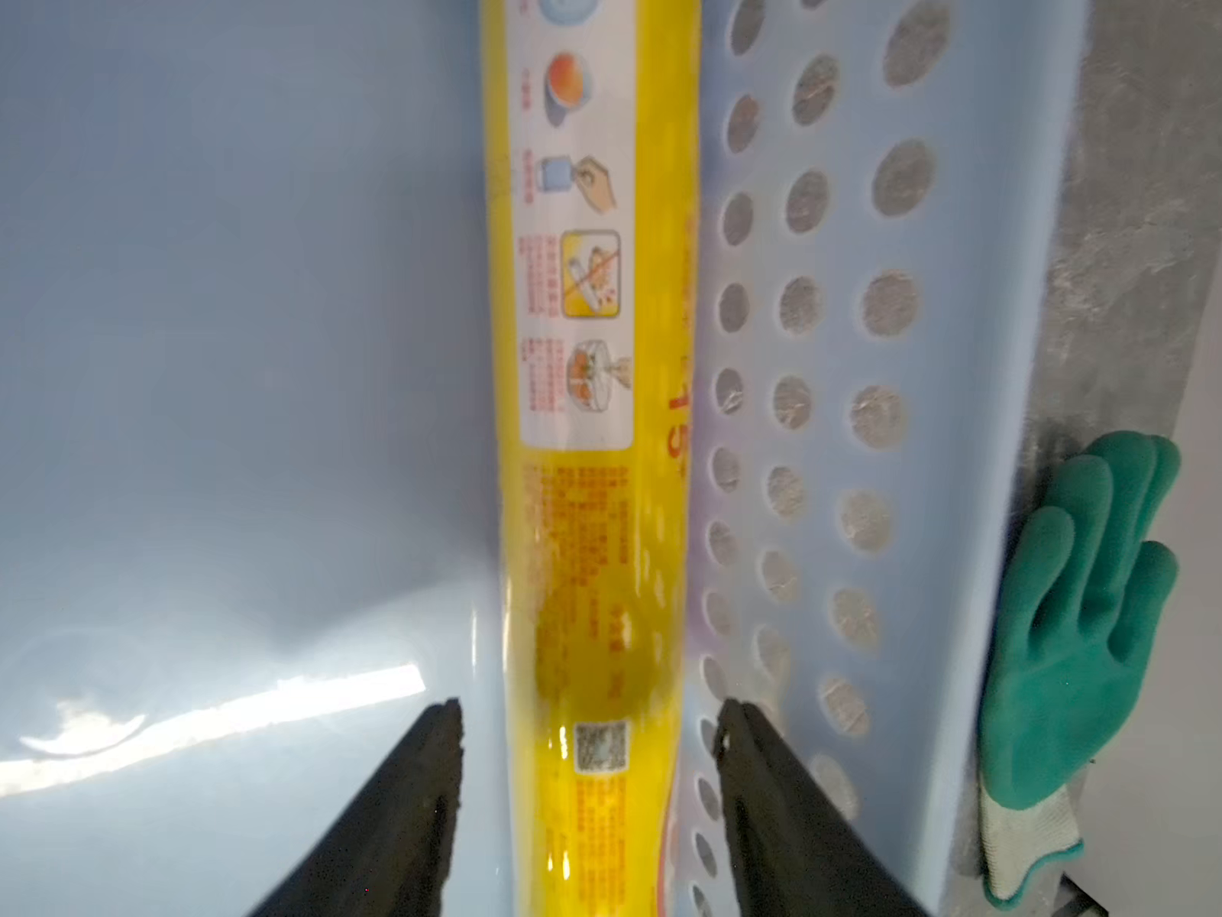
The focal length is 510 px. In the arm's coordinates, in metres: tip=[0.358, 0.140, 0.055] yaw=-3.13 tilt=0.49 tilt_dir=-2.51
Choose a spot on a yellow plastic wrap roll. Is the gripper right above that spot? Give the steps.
Yellow plastic wrap roll: at (590, 65)
Going straight down, the gripper lands at: (587, 740)
Offset right in the picture ~ -0.002 m
Offset up in the picture ~ 0.104 m
Picture right, in the arm's axes = (cos(yaw), sin(yaw)) = (cos(-3.13), sin(-3.13)) = (-1.000, -0.012)
Picture up, in the arm's axes = (-sin(yaw), cos(yaw)) = (0.012, -1.000)
Move = offset right * picture right + offset up * picture up = -0.002 * (-1.000, -0.012) + 0.104 * (0.012, -1.000) = (0.003, -0.104) m
New position = tip + move = (0.358, 0.140) + (0.003, -0.104) = (0.361, 0.036) m
Distance to move = sqrt(0.003**2 + (-0.104)**2) = 0.104 m
Lined up (within 0.02 m)? 0.104 >= 0.02, so no
